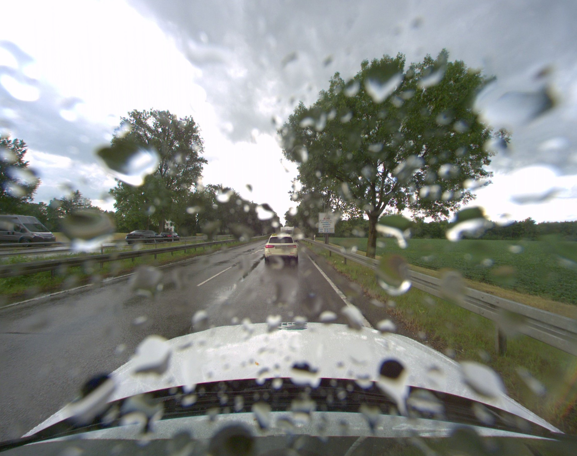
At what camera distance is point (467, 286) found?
11.5 m

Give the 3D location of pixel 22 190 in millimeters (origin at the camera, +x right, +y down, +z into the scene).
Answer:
(-32317, -4497, 28619)

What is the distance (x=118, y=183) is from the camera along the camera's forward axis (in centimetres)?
3468

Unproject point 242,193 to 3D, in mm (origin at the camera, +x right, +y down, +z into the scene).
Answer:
(-12551, -9122, 64554)

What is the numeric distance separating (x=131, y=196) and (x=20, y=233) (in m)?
17.1

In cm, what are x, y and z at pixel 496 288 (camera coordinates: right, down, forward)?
(974, 283, 1144)

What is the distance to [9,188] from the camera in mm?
27574

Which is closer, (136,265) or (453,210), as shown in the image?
(136,265)

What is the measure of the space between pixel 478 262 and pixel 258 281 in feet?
75.1

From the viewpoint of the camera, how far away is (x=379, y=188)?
2160 centimetres

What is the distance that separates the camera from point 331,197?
36.2 m

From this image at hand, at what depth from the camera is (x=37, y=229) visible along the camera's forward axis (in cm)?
2158

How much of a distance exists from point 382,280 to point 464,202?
9.60 metres

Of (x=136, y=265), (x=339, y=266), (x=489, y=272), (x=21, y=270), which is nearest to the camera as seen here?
(x=21, y=270)

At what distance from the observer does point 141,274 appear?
914 cm

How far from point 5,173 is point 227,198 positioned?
125 ft

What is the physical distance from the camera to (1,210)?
88.1 feet

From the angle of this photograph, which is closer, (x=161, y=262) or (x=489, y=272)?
(x=161, y=262)

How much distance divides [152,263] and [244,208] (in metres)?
51.0

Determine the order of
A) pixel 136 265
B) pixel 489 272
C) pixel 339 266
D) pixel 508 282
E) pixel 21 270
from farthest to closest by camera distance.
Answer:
pixel 489 272, pixel 508 282, pixel 136 265, pixel 339 266, pixel 21 270

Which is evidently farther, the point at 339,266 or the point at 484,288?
the point at 484,288

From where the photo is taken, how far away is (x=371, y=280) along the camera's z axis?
7.15 metres

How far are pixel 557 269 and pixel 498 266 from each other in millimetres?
3604
